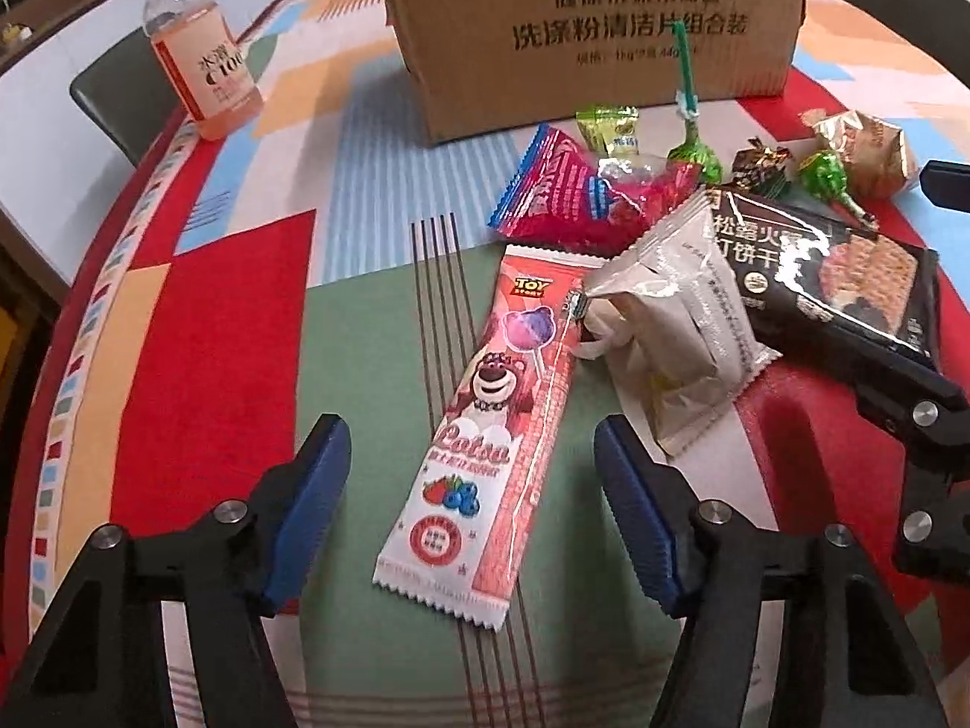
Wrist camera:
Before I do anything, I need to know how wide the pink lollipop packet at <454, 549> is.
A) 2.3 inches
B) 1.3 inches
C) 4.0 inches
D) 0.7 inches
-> B) 1.3 inches
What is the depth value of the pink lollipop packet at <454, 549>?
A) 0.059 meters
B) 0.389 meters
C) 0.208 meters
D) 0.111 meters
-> D) 0.111 meters
